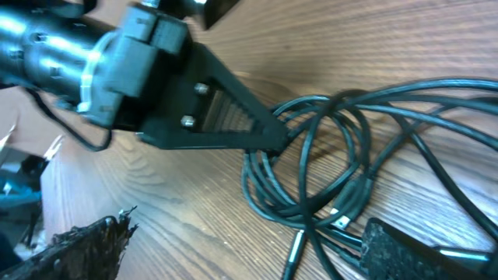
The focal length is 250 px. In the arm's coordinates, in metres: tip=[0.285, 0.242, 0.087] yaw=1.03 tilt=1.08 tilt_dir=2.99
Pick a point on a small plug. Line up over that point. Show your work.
Small plug: at (340, 222)
Where the gripper would land: (334, 254)
Gap right in the image: about 0.008 m
Gap up in the image: about 0.019 m
Image right, in the arm's axes = (cos(yaw), sin(yaw)) = (cos(1.03), sin(1.03)) = (0.515, 0.857)
Image up, in the arm's axes = (-sin(yaw), cos(yaw)) = (-0.857, 0.515)
Move = gap right * image right + gap up * image up = 0.008 * (0.515, 0.857) + 0.019 * (-0.857, 0.515) = (-0.012, 0.017) m
New position = tip + move = (0.285, 0.242) + (-0.012, 0.017) = (0.273, 0.259) m
Length of the move = sqrt((-0.012)^2 + 0.017^2) = 0.021 m
Lined up before moving (within 0.02 m)? 0.021 >= 0.02, so no
